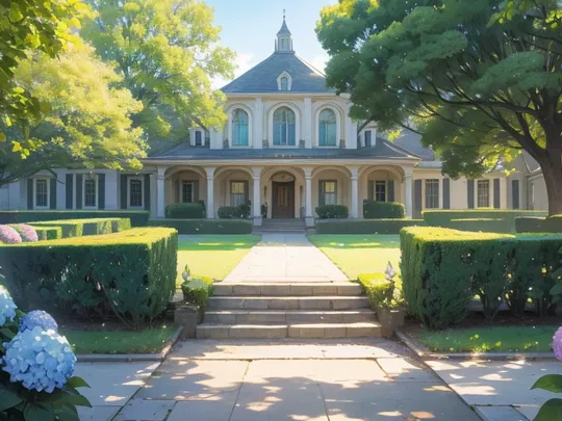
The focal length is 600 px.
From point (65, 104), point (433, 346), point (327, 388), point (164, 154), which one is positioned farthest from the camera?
point (164, 154)

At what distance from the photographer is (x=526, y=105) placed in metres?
21.8

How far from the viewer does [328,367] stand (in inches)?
290

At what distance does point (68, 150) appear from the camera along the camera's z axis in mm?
26916

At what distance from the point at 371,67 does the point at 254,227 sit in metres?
16.9

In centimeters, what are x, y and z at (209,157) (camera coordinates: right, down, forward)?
(-412, -308, 3526)

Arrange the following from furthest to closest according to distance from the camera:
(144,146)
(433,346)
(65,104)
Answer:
1. (144,146)
2. (65,104)
3. (433,346)

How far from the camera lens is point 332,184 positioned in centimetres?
3744

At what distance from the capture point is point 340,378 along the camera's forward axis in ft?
22.3

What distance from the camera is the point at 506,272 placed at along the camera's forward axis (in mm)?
8800

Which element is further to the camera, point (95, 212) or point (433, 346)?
point (95, 212)

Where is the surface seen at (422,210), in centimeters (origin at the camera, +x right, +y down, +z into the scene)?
(931, 0, 3934)

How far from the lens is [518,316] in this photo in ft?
30.8

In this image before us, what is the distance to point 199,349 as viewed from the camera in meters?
8.58

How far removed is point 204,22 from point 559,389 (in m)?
36.6

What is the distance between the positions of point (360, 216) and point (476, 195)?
31.1 feet

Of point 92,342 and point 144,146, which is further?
point 144,146

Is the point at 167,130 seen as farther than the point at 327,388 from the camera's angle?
Yes

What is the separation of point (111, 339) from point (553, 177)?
18495 millimetres

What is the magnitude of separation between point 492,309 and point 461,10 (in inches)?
439

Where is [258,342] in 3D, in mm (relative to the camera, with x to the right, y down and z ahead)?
(-336, 2003, 9177)

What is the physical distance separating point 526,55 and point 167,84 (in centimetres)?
2331

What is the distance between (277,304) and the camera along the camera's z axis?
10444 millimetres
